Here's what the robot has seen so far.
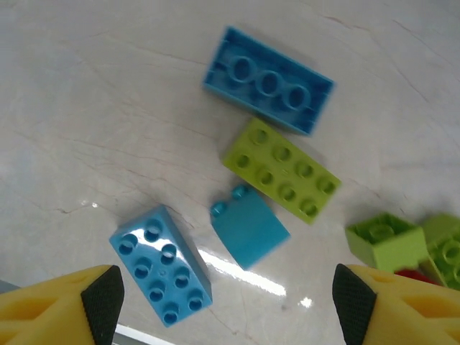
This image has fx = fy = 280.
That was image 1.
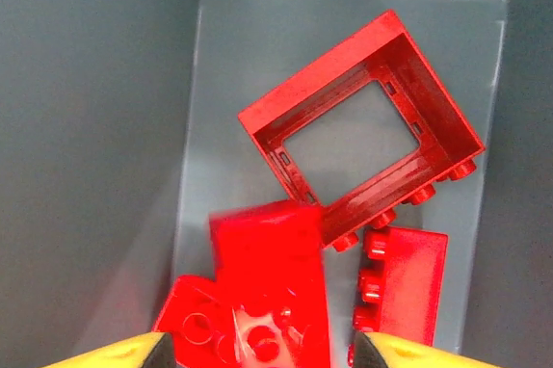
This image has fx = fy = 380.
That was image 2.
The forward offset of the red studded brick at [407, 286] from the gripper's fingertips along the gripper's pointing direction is 3.7 cm.
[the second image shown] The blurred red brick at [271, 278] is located 3.1 cm from the end effector's fingertips.
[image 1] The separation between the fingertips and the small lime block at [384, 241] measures 11.1 cm.
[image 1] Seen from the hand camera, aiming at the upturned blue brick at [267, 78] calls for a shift up.
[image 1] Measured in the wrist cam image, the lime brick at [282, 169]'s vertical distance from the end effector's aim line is 0.6 cm up.
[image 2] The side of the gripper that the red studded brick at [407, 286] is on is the right.
